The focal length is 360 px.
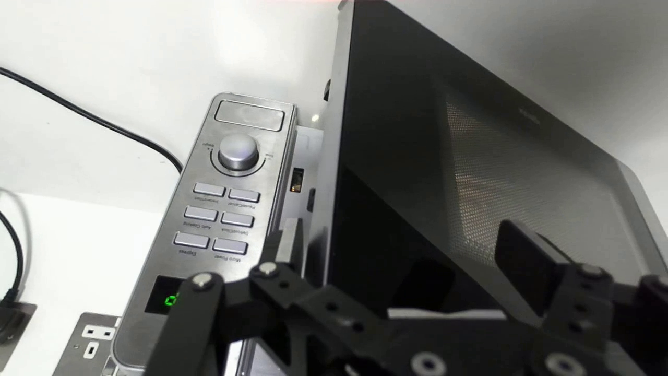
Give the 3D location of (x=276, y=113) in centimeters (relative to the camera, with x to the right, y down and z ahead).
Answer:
(-4.9, -7.0, 33.8)

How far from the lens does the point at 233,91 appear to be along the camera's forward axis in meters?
0.36

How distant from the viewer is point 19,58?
0.35 meters

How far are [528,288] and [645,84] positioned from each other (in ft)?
0.97

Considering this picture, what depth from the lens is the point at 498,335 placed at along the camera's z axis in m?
0.08

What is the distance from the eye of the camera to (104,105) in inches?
15.48

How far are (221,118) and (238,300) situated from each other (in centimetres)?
24.4

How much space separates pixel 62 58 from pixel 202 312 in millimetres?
371

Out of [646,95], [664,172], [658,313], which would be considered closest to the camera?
[658,313]

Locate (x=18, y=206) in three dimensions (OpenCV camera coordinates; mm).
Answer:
(-492, 29, 567)

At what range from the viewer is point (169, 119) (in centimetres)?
40.2

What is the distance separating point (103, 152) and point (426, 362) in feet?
1.67

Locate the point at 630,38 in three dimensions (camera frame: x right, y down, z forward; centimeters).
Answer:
(23.6, -11.7, 28.0)

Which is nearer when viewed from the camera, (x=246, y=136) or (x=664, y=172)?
(x=246, y=136)

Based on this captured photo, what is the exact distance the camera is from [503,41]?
0.29 meters

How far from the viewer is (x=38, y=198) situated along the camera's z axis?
57.8 centimetres

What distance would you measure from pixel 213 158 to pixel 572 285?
26.1 cm

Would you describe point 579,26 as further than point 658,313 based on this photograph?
Yes

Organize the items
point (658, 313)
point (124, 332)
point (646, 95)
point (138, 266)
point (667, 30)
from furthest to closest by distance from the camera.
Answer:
point (138, 266) > point (646, 95) > point (667, 30) > point (124, 332) > point (658, 313)

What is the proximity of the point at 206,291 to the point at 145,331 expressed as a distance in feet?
0.50

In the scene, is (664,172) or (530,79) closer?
(530,79)

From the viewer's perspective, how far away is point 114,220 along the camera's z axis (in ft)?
1.90

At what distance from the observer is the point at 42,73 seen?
14.30 inches
